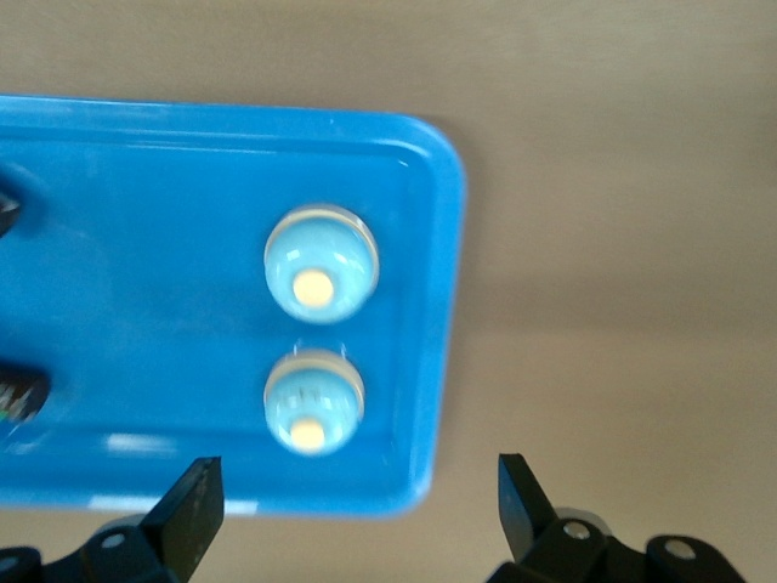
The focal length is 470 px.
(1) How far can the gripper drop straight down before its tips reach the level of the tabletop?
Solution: The tips are 5.4 in up.
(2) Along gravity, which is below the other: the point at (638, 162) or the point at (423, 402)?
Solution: It's the point at (638, 162).
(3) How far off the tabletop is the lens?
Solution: The camera is at 10.3 in.
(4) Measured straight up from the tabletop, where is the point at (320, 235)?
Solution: It's 1.4 in up.
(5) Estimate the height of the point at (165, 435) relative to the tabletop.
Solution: Its height is 0.0 in.
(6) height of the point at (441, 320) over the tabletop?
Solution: It's 1.2 in up.
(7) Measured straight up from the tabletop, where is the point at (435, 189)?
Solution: It's 1.2 in up.
